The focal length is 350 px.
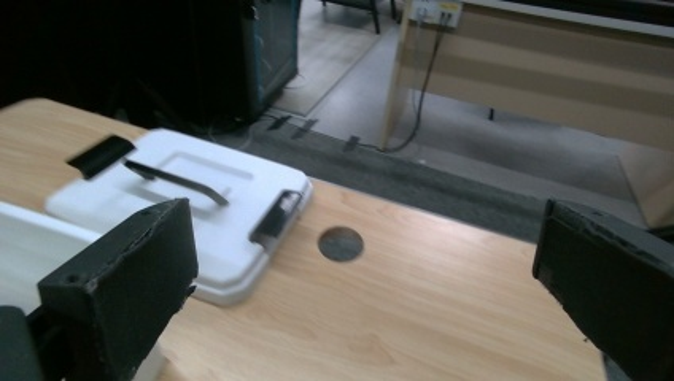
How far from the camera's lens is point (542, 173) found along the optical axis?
1.552 meters

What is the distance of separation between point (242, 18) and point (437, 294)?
4.135 ft

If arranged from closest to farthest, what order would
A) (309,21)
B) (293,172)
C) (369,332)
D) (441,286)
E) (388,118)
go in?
(369,332) < (441,286) < (293,172) < (388,118) < (309,21)

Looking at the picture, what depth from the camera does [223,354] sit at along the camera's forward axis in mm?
275

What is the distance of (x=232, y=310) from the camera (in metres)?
0.304

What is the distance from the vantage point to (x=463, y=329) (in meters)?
0.306

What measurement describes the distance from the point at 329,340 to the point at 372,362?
3.9 centimetres

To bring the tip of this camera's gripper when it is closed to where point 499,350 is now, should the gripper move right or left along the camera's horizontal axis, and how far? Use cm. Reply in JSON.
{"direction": "right", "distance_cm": 13.2}

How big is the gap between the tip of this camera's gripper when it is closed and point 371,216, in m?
0.292

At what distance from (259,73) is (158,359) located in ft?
4.865

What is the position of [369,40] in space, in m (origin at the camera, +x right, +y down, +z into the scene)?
(0.264, -1.169, 2.659)

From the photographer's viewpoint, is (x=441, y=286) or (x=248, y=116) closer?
(x=441, y=286)

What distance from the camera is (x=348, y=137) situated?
5.377 ft

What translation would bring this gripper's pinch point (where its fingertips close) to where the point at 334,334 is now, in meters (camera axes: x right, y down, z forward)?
(-0.010, 0.114, 0.182)

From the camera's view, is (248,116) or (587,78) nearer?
(587,78)

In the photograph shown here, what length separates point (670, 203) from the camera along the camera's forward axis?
4.205ft

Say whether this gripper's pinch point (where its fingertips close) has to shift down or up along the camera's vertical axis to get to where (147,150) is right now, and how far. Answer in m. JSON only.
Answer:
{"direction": "up", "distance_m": 0.059}

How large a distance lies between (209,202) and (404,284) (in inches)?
8.47

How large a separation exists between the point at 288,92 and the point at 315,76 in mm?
269

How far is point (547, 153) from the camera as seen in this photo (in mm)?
1680

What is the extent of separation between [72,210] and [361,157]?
1.256 metres

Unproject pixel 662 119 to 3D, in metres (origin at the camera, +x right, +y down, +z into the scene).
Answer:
(1.089, -0.239, 1.143)

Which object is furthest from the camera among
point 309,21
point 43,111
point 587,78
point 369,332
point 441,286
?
point 309,21

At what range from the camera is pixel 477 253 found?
1.219ft

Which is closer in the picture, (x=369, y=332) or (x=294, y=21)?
(x=369, y=332)

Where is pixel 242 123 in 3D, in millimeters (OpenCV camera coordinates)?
(-428, -316, 1587)

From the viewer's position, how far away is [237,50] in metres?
1.331
